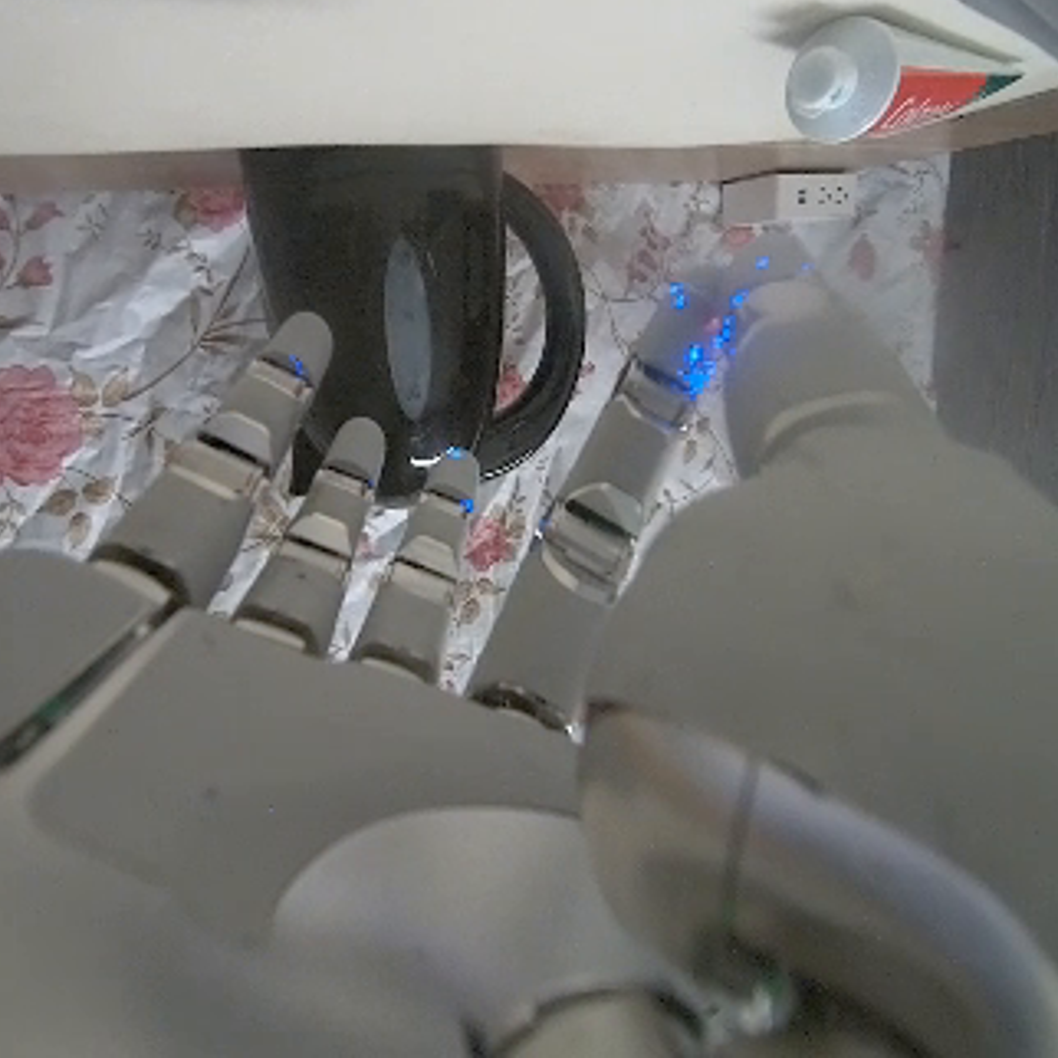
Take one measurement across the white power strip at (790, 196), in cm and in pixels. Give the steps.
Actual size ≈ 15.2 cm
Edge pixels: (723, 202), (857, 192)
Size in the image = √((857 − 723)² + (202 − 192)²) = 134 px
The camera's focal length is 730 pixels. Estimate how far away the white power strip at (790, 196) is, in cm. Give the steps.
Distance from the camera = focal length × actual size ÷ size in the image = 730 × 15.2 ÷ 134 = 82.8 cm
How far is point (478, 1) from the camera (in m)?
0.208
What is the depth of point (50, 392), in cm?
53.6
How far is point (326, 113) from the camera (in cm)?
30.2
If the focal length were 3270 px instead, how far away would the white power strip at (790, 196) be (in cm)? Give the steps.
Distance from the camera = focal length × actual size ÷ size in the image = 3270 × 15.2 ÷ 134 = 370.9 cm
